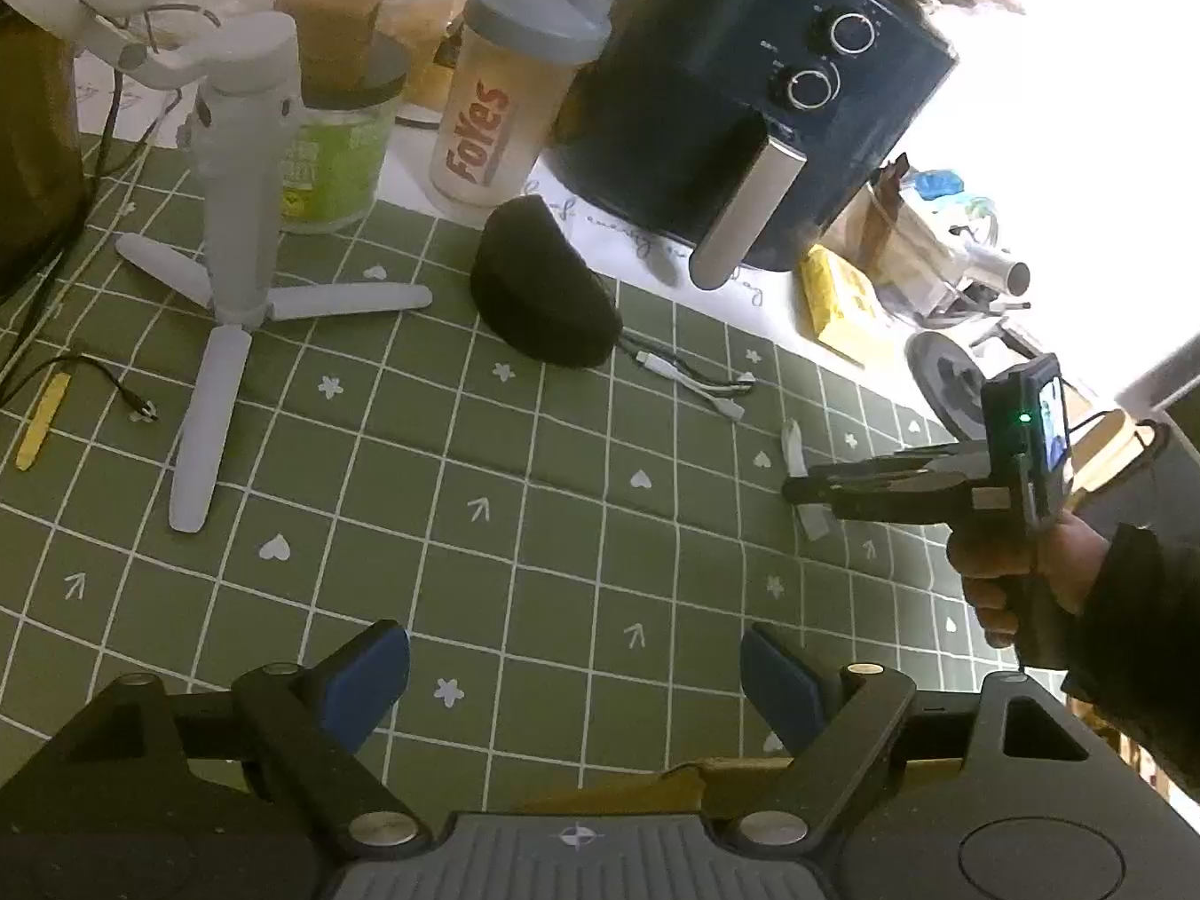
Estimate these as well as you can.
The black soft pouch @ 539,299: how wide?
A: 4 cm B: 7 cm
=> B
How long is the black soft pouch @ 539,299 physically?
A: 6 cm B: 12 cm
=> B
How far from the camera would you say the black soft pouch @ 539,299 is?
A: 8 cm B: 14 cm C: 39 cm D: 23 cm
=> C
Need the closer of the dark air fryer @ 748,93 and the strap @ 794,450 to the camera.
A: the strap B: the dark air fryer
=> B
